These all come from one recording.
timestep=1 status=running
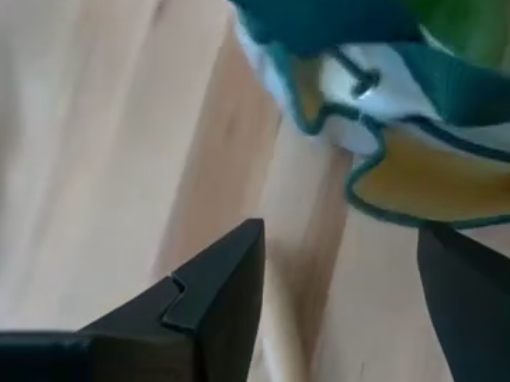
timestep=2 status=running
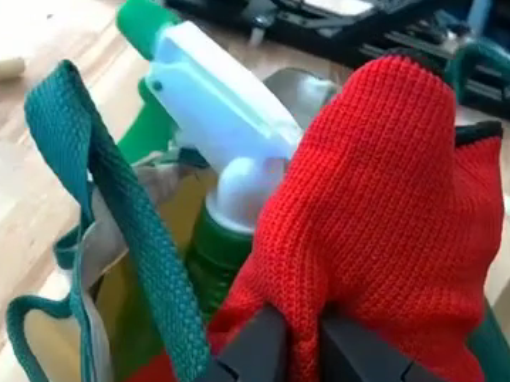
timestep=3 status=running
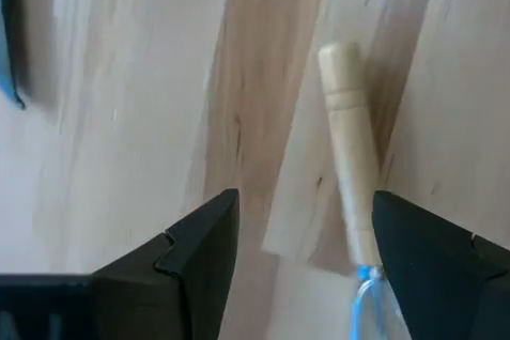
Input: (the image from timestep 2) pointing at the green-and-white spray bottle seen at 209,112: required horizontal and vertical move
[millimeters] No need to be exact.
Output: left by 25 millimeters / up by 47 millimeters
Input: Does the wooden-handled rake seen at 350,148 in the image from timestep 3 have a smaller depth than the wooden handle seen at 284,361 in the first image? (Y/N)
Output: Y
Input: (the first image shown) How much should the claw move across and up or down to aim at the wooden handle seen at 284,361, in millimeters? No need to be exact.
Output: left by 18 millimeters / down by 101 millimeters
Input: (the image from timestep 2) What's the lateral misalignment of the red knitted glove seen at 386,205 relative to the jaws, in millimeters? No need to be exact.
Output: right by 18 millimeters
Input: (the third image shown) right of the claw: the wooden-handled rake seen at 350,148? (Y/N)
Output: Y
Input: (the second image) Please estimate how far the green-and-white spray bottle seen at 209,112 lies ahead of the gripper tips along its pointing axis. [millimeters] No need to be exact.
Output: roughly 61 millimeters
